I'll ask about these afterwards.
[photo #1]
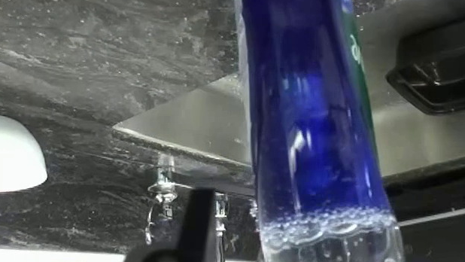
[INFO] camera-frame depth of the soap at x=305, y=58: 22.1 cm
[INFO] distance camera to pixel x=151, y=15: 39.3 cm
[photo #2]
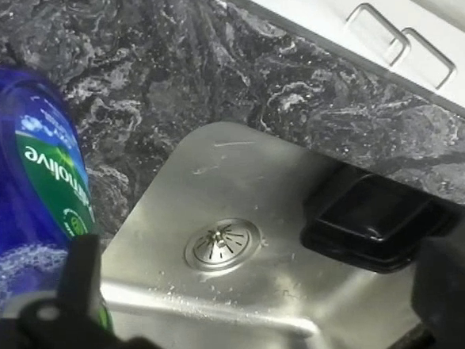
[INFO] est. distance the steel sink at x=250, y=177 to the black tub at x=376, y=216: 22.9 cm
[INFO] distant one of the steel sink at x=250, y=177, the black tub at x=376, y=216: The black tub
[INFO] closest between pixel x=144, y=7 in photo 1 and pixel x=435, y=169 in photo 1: Pixel x=144, y=7 in photo 1
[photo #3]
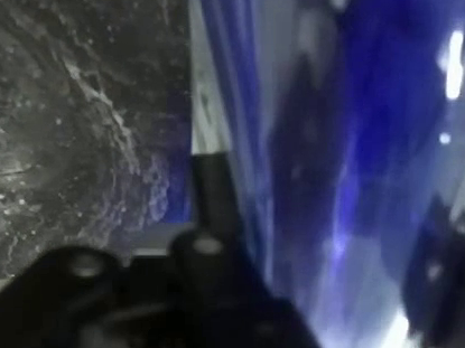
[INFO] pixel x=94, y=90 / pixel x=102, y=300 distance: 14.1 cm
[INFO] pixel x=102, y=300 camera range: 11.3 cm
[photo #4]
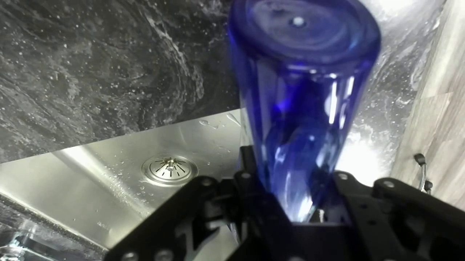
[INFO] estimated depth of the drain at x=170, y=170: 55.1 cm
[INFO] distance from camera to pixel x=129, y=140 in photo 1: 64.0 cm
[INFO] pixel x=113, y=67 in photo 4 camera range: 20.2 cm
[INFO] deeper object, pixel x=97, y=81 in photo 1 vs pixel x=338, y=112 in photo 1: Pixel x=97, y=81 in photo 1
